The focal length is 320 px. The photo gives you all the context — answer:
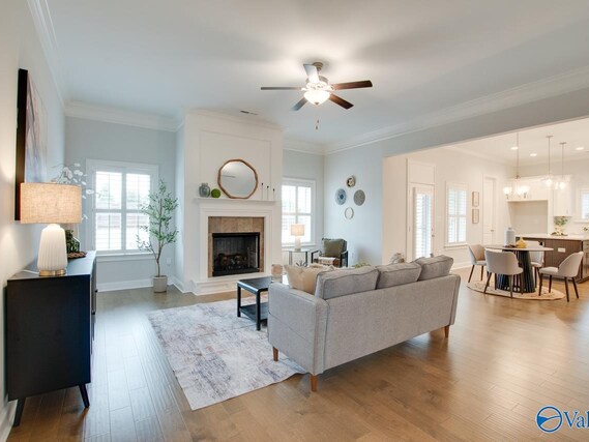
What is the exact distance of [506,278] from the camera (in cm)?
567

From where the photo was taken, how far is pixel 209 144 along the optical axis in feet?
18.7

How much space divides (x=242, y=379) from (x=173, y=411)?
592mm

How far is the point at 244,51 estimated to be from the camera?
139 inches

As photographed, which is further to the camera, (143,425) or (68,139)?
(68,139)

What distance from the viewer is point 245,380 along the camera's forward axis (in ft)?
8.73

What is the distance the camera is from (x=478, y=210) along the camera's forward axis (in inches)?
346

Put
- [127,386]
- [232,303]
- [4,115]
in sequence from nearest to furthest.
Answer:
[4,115] < [127,386] < [232,303]

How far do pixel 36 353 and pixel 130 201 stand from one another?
164 inches

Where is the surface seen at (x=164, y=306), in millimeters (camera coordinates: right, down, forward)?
(-1928, 1274, 4760)

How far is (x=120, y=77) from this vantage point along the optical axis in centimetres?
430

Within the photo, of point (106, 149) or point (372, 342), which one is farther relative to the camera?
point (106, 149)

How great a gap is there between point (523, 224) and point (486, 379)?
931 centimetres

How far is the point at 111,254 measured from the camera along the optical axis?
571 cm

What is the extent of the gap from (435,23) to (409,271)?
236 centimetres

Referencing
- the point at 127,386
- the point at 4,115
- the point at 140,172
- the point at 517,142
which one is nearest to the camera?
the point at 4,115

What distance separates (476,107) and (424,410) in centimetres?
446

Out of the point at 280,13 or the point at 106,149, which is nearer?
the point at 280,13

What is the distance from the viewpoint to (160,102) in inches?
206

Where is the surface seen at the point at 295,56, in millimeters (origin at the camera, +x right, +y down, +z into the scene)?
(17, -1874, 3595)

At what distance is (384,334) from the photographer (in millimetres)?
2844

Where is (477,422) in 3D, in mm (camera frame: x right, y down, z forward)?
(1224, 1345, 2063)

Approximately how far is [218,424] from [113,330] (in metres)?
2.35
